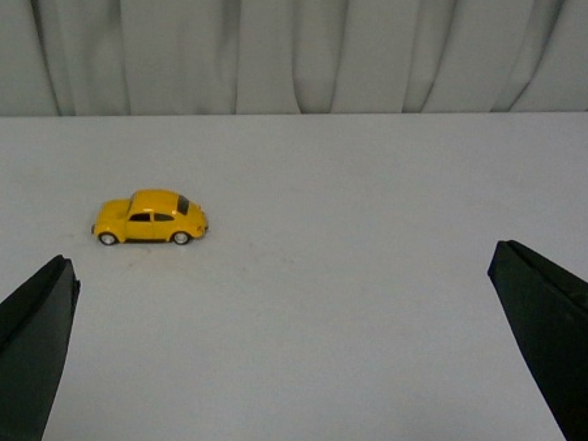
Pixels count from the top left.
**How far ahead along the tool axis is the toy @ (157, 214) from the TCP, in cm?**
29.1 centimetres

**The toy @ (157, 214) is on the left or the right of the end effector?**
left

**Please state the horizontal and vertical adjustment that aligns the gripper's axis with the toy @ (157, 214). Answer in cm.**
6.4 centimetres to the left, then 21.6 centimetres down

